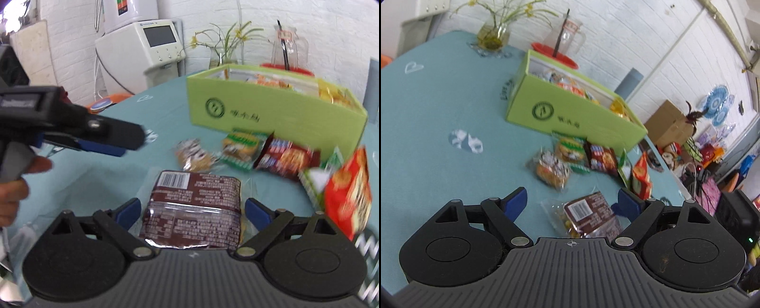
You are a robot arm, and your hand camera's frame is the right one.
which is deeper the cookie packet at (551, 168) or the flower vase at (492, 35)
flower vase
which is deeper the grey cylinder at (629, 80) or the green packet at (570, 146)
grey cylinder
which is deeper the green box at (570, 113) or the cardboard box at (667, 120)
cardboard box
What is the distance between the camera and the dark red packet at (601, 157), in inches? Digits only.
12.5
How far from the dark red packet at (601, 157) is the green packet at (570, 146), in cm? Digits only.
6.3
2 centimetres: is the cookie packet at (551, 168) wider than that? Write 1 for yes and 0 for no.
1
